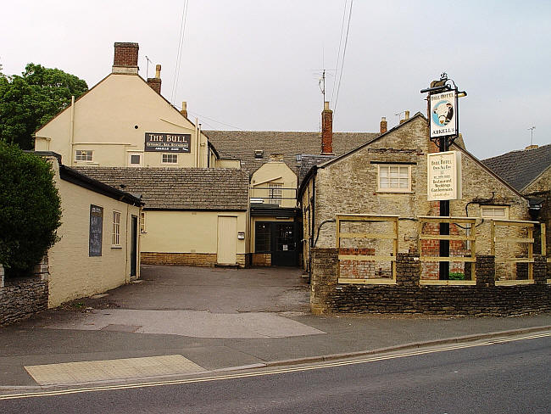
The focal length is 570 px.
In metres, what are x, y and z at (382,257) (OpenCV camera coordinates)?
(2.62, 1.23, 13.90)

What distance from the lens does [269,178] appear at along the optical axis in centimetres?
4234

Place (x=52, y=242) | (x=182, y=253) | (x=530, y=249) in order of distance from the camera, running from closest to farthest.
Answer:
(x=52, y=242)
(x=530, y=249)
(x=182, y=253)

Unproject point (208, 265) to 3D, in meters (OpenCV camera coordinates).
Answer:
(-3.36, 2.89, 28.36)

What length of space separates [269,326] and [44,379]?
5749mm

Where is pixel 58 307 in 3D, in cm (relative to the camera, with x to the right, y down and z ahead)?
(-521, 241, 1369)

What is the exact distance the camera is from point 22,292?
1198 centimetres

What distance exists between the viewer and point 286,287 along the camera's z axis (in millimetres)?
20828

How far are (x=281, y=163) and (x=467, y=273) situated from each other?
2541 centimetres

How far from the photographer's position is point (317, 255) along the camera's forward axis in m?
13.6

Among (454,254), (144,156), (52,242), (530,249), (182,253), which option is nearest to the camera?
(52,242)

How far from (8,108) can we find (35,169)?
37.4 metres

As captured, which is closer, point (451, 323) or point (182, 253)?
point (451, 323)

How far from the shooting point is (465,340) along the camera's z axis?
11547 mm

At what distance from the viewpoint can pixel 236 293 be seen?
1844 cm

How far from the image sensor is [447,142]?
16047mm

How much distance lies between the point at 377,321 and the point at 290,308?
9.07 feet

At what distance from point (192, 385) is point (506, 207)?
17517 mm

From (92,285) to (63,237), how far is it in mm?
2669

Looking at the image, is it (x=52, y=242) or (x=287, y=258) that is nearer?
(x=52, y=242)

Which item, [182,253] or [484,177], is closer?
[484,177]

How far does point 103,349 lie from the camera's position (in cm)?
1001

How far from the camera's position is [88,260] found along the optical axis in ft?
52.2
